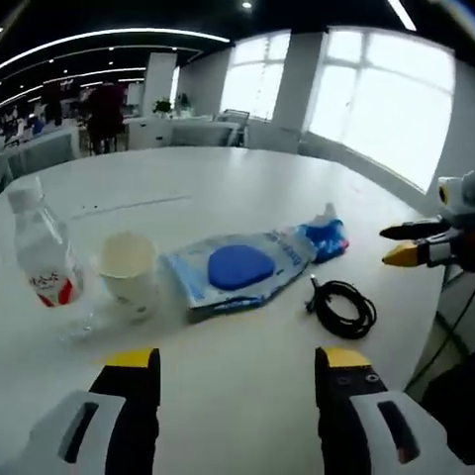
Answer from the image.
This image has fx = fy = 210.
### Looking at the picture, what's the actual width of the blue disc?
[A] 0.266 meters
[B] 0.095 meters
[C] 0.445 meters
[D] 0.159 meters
B

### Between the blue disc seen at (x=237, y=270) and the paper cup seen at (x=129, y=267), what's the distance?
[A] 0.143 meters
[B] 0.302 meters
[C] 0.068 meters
A

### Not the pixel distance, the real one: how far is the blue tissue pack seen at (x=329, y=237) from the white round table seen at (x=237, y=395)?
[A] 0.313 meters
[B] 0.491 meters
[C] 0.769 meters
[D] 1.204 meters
A

